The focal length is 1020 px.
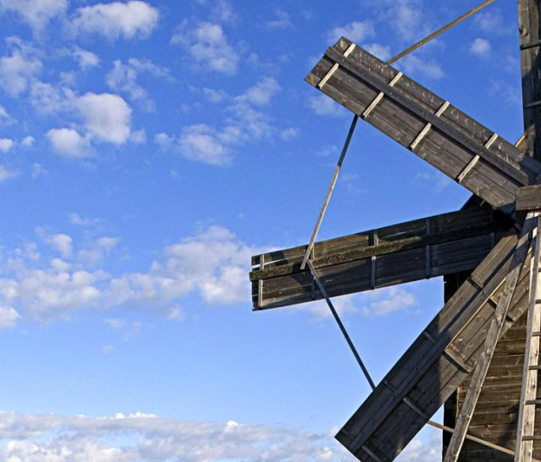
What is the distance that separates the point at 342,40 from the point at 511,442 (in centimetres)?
622

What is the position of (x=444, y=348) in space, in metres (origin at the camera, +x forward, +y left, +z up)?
(13.29, -2.28, -1.55)

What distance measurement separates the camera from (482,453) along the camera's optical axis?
1447 centimetres

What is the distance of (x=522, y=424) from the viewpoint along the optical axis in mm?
11752

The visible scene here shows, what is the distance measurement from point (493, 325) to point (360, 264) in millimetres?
2591

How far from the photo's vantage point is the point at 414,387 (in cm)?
1332

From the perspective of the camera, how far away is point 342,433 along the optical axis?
533 inches

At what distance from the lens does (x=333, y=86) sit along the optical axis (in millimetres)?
14463

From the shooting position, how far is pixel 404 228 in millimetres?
14511

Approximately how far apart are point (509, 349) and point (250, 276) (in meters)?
3.96

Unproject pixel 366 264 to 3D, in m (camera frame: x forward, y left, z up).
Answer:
(14.55, -1.38, -0.48)

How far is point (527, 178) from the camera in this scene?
1324cm

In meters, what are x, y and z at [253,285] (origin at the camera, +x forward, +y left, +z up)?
(15.25, 0.25, -0.81)

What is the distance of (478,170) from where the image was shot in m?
13.5

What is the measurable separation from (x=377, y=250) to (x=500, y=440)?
10.6ft

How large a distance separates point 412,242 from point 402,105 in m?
1.93

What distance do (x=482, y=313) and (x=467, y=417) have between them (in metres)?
1.53

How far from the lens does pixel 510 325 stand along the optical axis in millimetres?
13021
